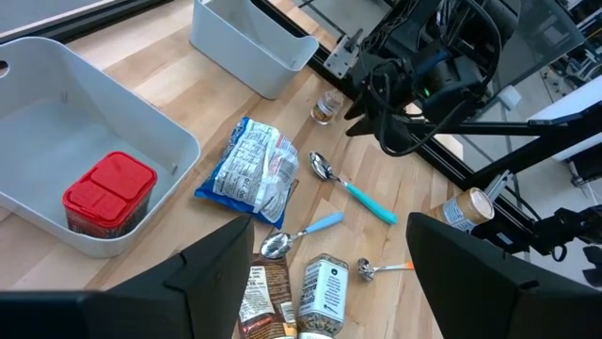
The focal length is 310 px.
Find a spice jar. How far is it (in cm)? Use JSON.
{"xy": [321, 321], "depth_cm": 33.7}
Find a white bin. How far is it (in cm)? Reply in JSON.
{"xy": [73, 118], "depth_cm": 34.6}
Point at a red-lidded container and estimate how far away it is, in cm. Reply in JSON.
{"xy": [105, 199], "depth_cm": 24.8}
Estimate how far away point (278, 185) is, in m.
0.391
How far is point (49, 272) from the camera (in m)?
0.273
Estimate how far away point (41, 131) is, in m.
0.323
